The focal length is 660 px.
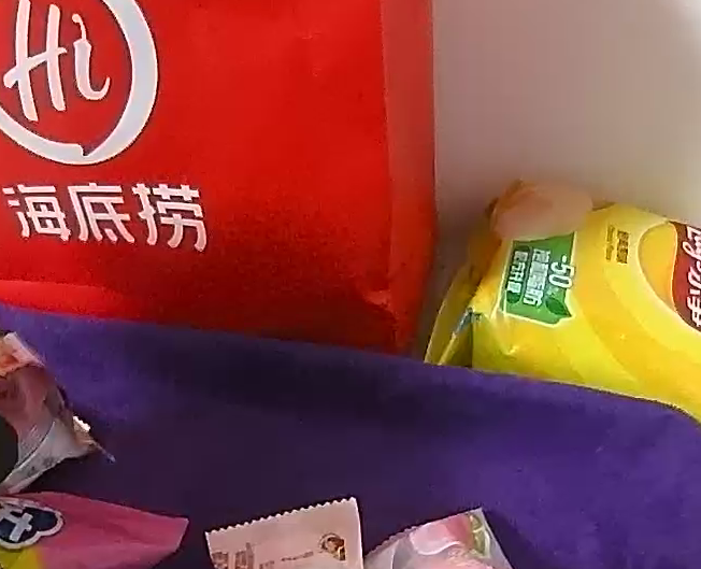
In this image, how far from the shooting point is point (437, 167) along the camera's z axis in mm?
319

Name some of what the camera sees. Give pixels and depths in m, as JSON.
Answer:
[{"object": "red bag", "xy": [168, 89], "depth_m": 0.195}]

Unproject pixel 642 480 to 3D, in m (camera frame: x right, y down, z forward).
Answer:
(0.101, 0.064, 0.205)

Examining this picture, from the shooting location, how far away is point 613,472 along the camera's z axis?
21.1 centimetres

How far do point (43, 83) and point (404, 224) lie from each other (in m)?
0.14

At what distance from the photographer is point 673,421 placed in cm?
21.1

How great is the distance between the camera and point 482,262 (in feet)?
0.88

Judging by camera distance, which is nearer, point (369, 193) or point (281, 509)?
point (369, 193)

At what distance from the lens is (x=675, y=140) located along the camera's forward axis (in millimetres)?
277

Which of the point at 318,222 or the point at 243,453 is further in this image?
the point at 243,453

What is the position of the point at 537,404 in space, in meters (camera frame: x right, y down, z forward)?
(0.066, 0.041, 0.226)

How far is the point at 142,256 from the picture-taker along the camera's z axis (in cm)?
24.6

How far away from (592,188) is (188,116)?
0.20 m

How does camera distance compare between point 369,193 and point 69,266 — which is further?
point 69,266

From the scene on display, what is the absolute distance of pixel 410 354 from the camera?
267 mm

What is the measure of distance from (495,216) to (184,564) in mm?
193

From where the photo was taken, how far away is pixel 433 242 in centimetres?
31.8

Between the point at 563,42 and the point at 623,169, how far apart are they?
6.9 cm
